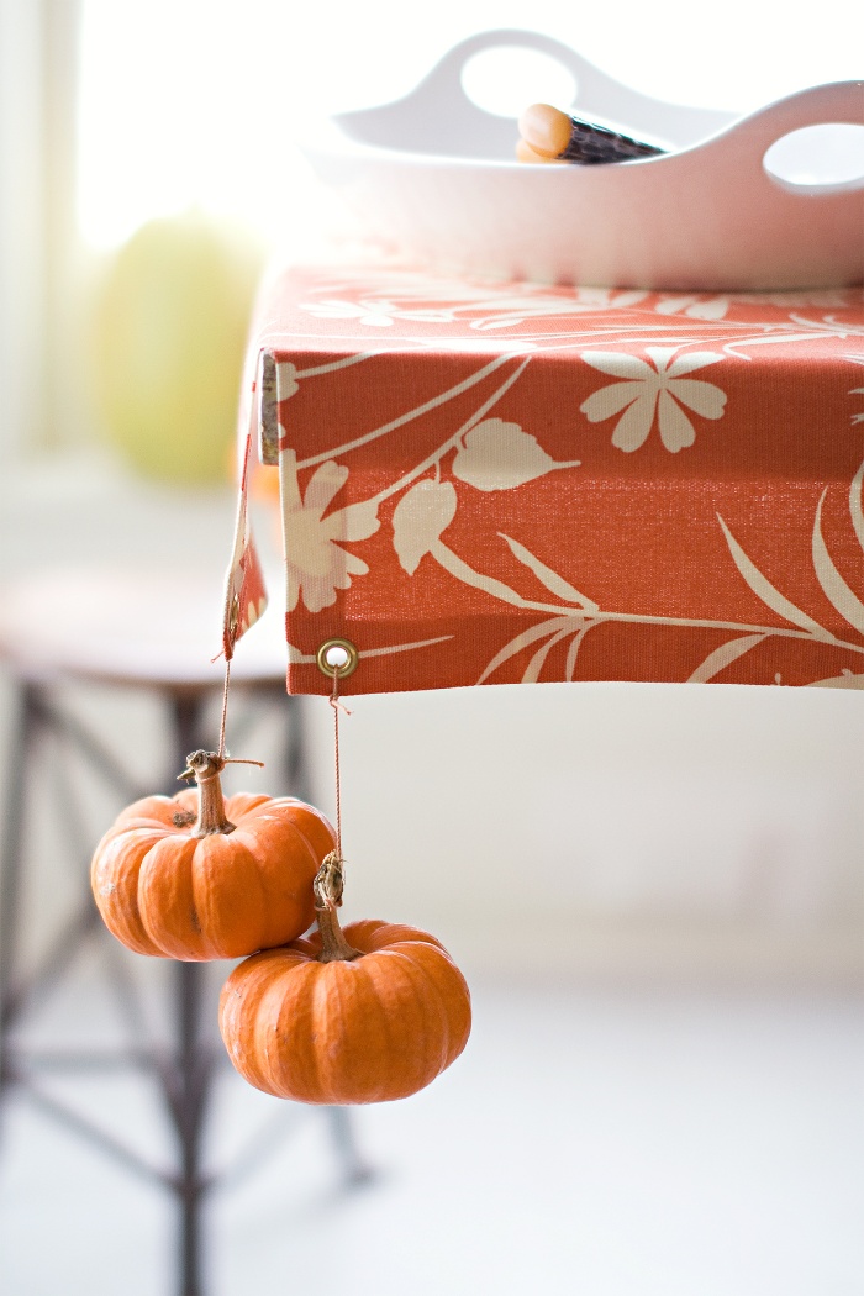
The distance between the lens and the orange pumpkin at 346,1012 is 60 centimetres.
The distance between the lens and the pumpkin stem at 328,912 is 62 centimetres.
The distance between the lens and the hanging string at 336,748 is 64 centimetres.
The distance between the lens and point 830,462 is 59 centimetres.
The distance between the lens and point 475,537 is 59 centimetres.
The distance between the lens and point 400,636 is 60 centimetres.
